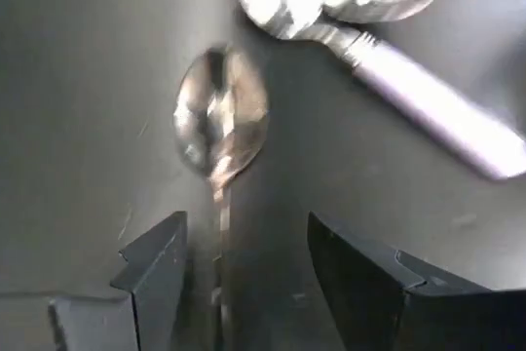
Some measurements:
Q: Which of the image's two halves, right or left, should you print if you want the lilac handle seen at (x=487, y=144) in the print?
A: Right
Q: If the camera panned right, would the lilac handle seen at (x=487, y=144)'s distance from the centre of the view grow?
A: No
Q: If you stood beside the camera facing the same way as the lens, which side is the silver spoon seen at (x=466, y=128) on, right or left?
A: Right
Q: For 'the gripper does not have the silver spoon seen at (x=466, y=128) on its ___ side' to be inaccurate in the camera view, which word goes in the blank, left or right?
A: Right
